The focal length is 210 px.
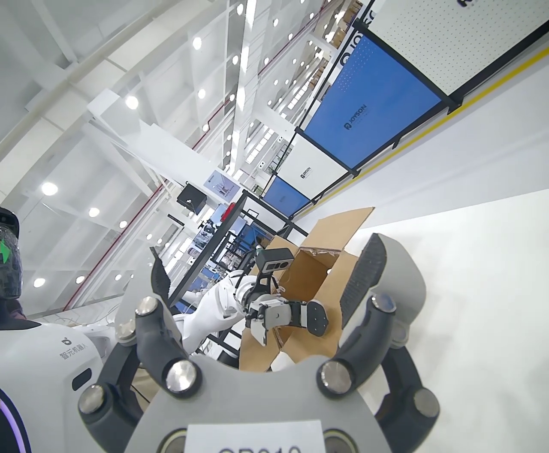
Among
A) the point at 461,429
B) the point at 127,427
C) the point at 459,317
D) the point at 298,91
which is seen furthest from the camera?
the point at 298,91

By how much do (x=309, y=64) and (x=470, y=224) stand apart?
6.818 meters

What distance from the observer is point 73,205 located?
3975 mm

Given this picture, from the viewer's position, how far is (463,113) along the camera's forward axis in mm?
1573

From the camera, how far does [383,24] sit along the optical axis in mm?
1586

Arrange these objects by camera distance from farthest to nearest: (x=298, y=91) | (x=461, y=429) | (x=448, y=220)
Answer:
(x=298, y=91) > (x=448, y=220) > (x=461, y=429)

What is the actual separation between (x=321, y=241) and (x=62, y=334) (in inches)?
24.06

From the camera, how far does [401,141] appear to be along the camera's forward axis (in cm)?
234.4

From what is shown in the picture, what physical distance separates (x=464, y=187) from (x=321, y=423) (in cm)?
170.9

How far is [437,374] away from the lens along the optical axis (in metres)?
0.276

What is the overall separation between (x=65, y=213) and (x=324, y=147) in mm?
4965

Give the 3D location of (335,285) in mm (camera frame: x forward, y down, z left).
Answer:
(423, 129, -137)

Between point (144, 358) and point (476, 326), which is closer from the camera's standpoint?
point (144, 358)

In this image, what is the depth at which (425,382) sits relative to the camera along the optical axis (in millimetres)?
283

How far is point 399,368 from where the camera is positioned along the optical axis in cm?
7.1

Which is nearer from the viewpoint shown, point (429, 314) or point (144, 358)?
point (144, 358)

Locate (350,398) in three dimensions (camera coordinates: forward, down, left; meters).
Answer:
(0.054, 0.048, -0.023)

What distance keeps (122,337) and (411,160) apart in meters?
2.420

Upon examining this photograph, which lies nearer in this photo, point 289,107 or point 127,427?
point 127,427

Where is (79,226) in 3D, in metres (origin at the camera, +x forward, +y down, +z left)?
(4.247, 0.083, 3.993)

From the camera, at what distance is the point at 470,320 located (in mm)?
276

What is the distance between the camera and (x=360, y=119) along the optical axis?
2.415 m

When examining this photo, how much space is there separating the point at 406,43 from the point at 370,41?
0.310 m
